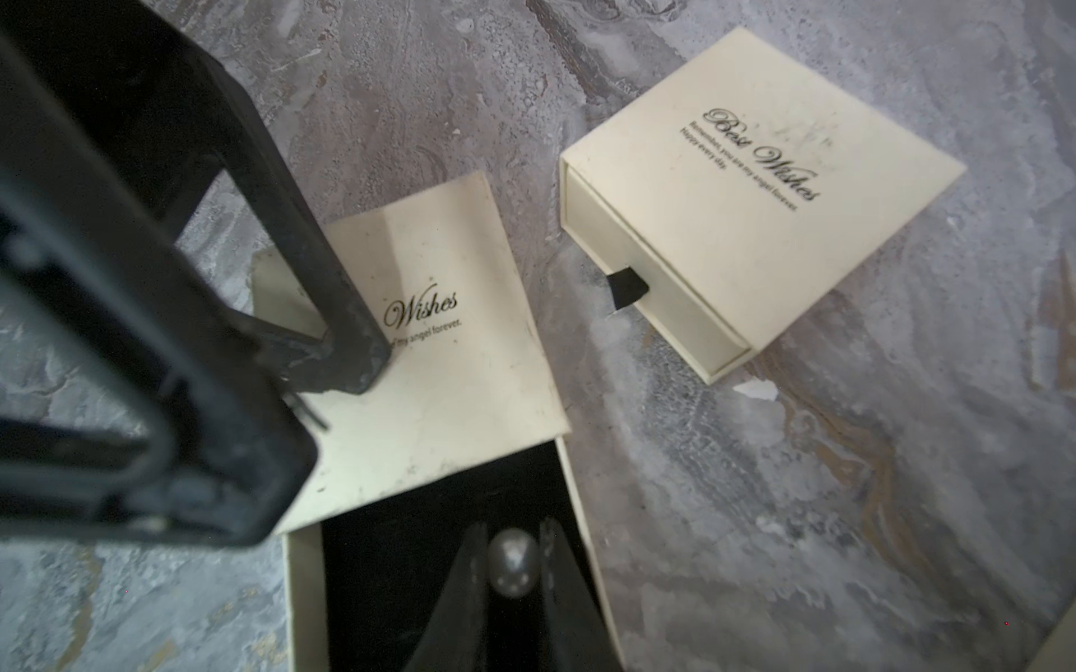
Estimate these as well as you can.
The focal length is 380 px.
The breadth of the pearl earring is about 1.1 centimetres.
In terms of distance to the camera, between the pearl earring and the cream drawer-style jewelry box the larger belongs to the cream drawer-style jewelry box.
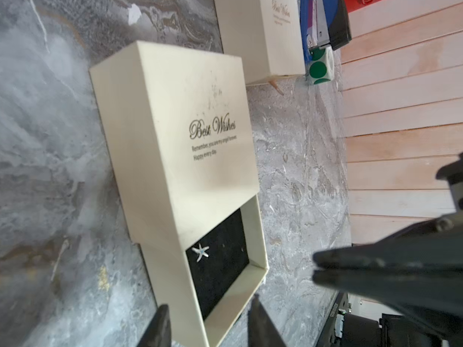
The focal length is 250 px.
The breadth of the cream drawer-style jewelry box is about 7.9 centimetres.
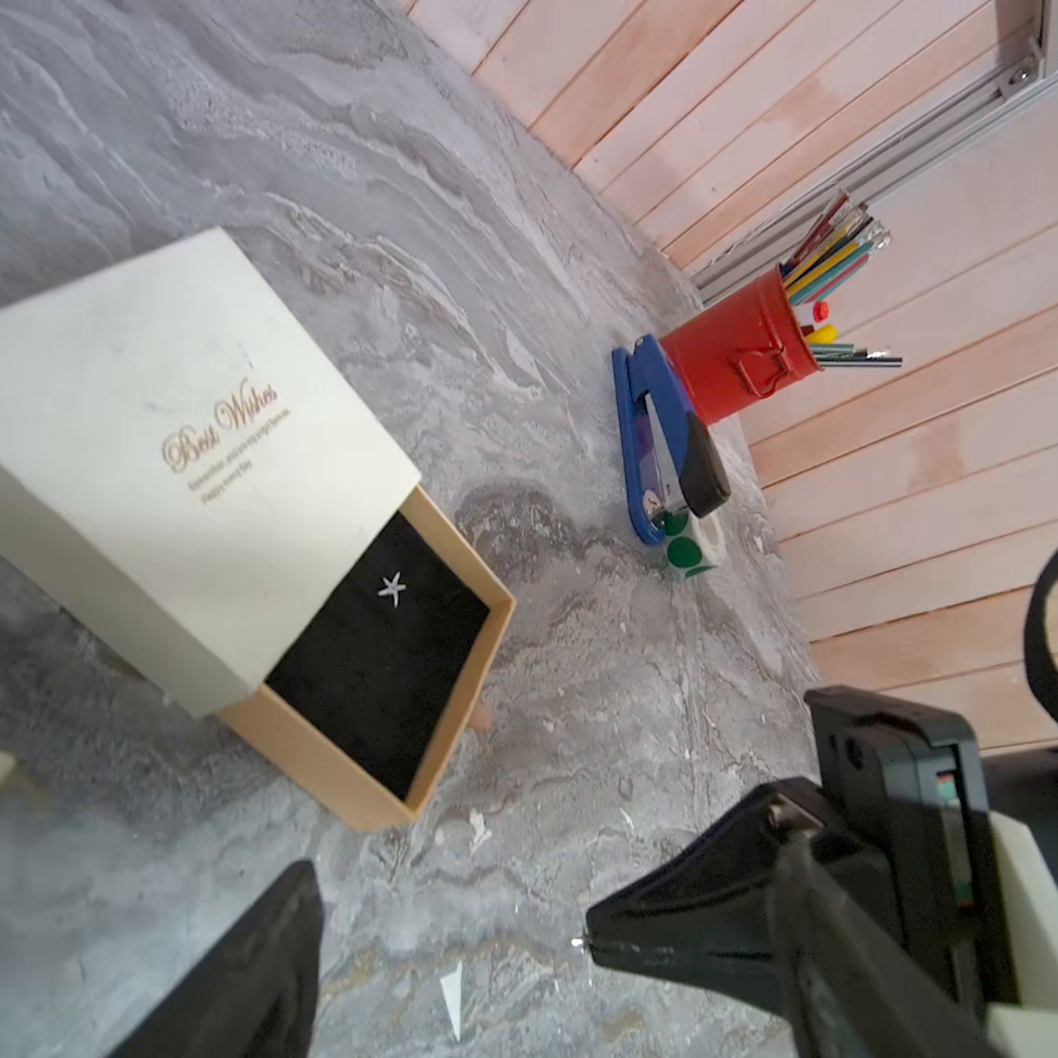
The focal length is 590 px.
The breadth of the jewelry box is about 9.6 centimetres.
